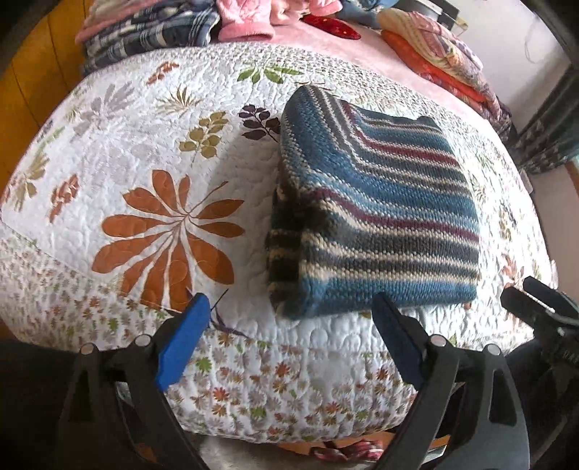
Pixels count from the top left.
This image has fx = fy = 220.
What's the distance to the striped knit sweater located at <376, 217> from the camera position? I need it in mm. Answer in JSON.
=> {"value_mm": 183}
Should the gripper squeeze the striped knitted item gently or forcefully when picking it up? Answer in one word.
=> Gently
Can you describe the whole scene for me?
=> A folded knitted item lies on a pale cloth spread over a flat surface, with black gripper parts that have blue tips reaching in from the bottom. More fabrics are piled along the far edge, including plaid, pink and orange ones.
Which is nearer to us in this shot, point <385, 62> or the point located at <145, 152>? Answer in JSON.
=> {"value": "point located at <145, 152>"}
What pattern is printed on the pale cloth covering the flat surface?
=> It has a printed pattern of flowers and leaves, mostly in brown, rust and green.
